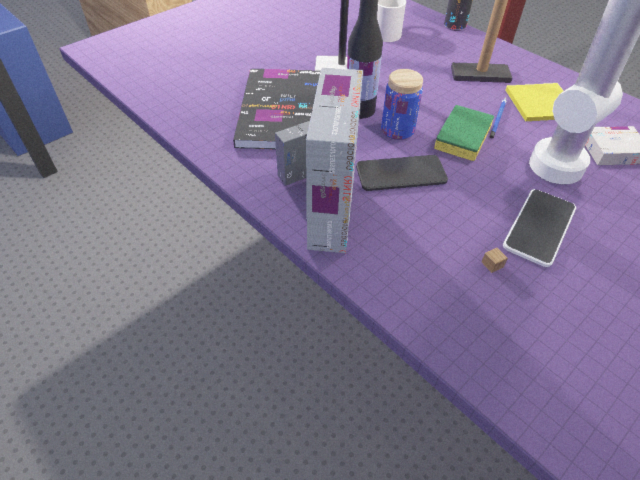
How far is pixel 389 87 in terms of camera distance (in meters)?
0.841

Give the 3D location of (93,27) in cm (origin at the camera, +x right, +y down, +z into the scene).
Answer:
(-107.6, -100.9, 236.9)

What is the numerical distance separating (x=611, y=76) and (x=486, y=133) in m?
0.220

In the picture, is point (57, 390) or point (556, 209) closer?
point (556, 209)

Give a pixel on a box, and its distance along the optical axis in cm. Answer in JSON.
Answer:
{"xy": [614, 145], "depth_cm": 85.4}

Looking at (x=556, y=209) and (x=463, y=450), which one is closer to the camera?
(x=556, y=209)

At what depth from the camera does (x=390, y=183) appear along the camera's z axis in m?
0.811

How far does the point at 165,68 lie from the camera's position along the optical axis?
1.046 meters

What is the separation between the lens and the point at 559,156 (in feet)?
2.650

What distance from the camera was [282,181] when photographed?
0.820 meters

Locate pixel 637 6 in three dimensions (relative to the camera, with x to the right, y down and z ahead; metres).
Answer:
(0.398, -0.293, 0.625)

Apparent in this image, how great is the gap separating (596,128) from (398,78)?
37.1 cm

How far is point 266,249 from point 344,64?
780mm

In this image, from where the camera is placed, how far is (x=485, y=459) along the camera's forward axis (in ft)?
4.050

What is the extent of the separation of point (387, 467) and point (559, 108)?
0.908 meters

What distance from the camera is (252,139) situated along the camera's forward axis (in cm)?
86.5

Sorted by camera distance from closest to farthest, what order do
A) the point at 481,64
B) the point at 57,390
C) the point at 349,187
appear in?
1. the point at 349,187
2. the point at 481,64
3. the point at 57,390

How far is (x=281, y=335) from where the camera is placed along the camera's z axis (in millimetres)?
1454
